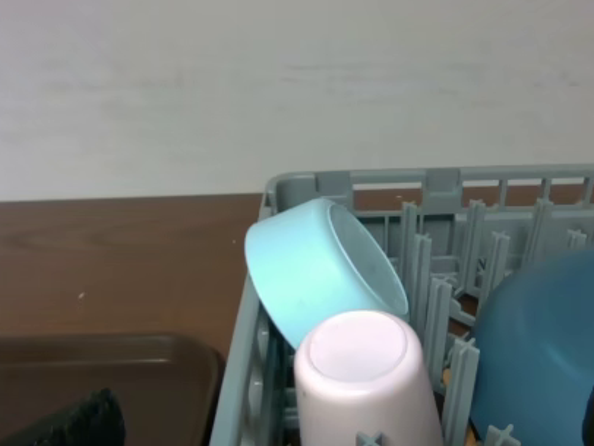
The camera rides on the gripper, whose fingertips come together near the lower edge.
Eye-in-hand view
How far laterally do the gripper fingers have to travel to be aligned with the small light-blue bowl located at [322, 272]? (in mm) Answer in a sentence. -> The left/right displacement of the small light-blue bowl located at [322, 272] relative to the tool tip is 11 millimeters to the left.
Quick sanity check: is the pinkish-white cup located at [362, 378] closer than 70 millimeters to the end effector tips? (Y/N) -> N
The small light-blue bowl located at [322, 272]: how far in front of the fingers, along the direction the hand points? (in mm) Answer in a sentence. -> The approach depth from the fingertips to the small light-blue bowl located at [322, 272] is about 152 millimeters.
